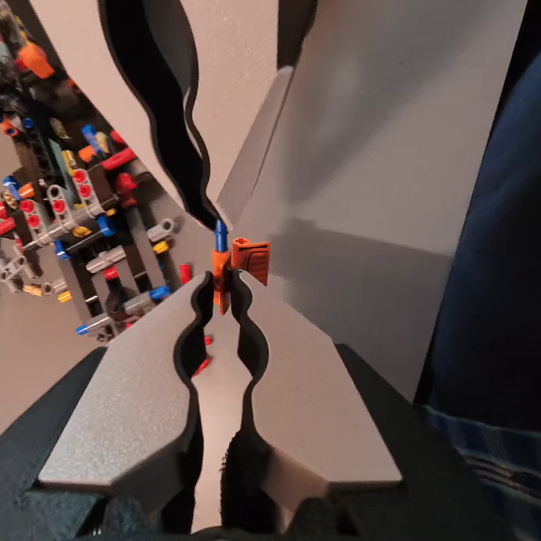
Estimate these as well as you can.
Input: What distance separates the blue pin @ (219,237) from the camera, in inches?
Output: 5.5 inches
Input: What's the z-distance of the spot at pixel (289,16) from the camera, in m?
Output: 0.076 meters
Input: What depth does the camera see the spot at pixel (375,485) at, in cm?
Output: 6.2 centimeters
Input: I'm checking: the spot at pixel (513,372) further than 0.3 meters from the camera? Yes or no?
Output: No
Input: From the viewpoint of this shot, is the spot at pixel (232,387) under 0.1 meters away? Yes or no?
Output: No
